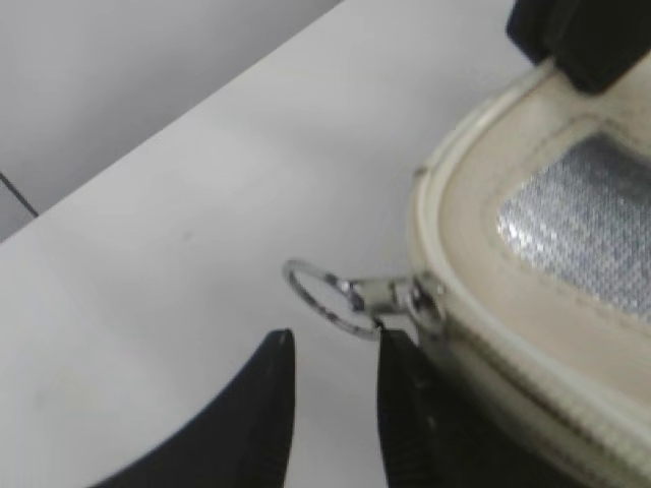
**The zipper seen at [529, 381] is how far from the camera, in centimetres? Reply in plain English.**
8 centimetres from the camera.

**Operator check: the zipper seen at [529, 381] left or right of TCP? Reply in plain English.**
Going by the photo, right.

